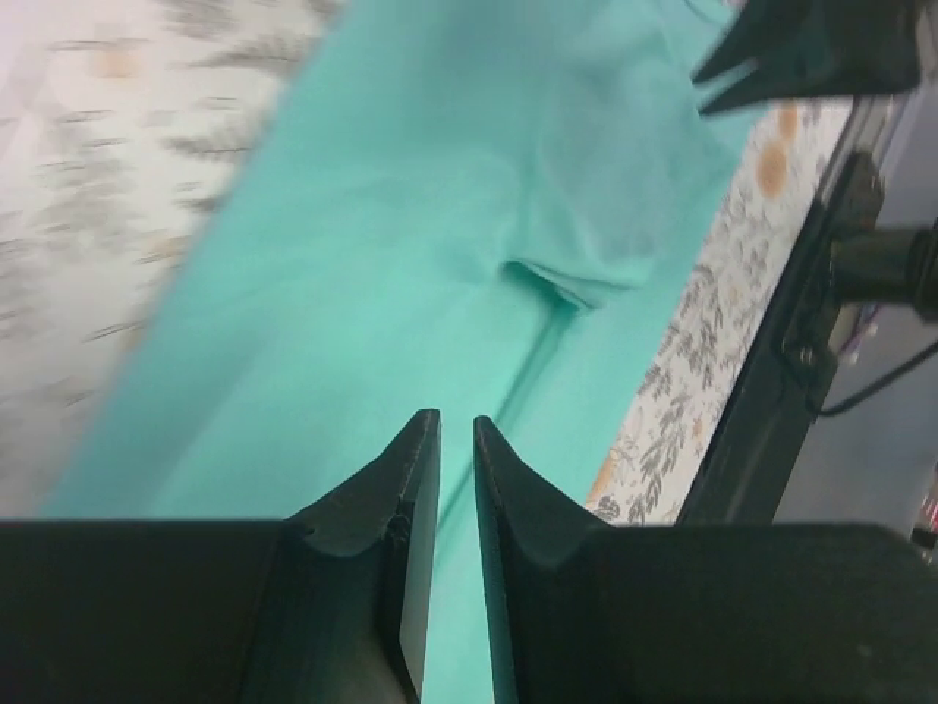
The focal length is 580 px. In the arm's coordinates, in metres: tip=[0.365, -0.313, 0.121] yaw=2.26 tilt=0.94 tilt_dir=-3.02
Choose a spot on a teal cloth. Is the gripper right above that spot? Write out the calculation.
Teal cloth: at (460, 231)
Where the gripper would land: (306, 376)
Offset right in the image ≈ 0.074 m
Offset up in the image ≈ 0.061 m
Image right, in the arm's axes = (cos(yaw), sin(yaw)) = (cos(2.26), sin(2.26)) = (-0.636, 0.772)
Image up, in the arm's axes = (-sin(yaw), cos(yaw)) = (-0.772, -0.636)
Move = offset right * image right + offset up * image up = 0.074 * (-0.636, 0.772) + 0.061 * (-0.772, -0.636) = (-0.094, 0.018) m
Target = tip + move = (0.365, -0.313) + (-0.094, 0.018) = (0.271, -0.295) m
Length of the move = sqrt((-0.094)^2 + 0.018^2) = 0.096 m
Lined up (within 0.02 m)? 0.096 >= 0.02, so no
